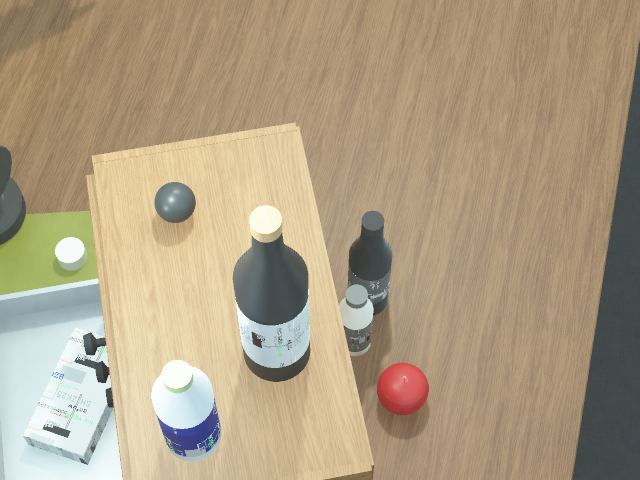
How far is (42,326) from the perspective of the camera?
1.80m

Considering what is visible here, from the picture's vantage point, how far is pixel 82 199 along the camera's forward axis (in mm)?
1920

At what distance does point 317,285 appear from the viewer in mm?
1452

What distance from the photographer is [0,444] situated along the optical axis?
170.2cm

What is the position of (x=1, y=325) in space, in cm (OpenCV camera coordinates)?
(-46.1, 12.4, 180.2)

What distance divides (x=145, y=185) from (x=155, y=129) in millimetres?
478

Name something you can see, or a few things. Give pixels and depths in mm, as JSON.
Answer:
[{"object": "ball", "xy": [175, 202], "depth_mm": 1454}]

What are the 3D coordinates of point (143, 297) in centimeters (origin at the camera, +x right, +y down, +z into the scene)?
(-20.5, 6.7, 144.6)

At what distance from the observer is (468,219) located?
1.90 meters

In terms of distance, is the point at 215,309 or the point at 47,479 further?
the point at 47,479

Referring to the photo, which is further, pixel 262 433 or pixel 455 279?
pixel 455 279

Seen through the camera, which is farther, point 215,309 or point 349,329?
point 349,329

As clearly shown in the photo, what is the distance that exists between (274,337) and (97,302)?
59.9 cm

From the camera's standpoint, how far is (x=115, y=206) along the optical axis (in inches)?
59.24

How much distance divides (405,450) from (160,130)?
648mm

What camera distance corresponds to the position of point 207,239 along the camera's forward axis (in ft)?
4.86

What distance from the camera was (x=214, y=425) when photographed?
1.31m

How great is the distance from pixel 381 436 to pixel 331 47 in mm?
677
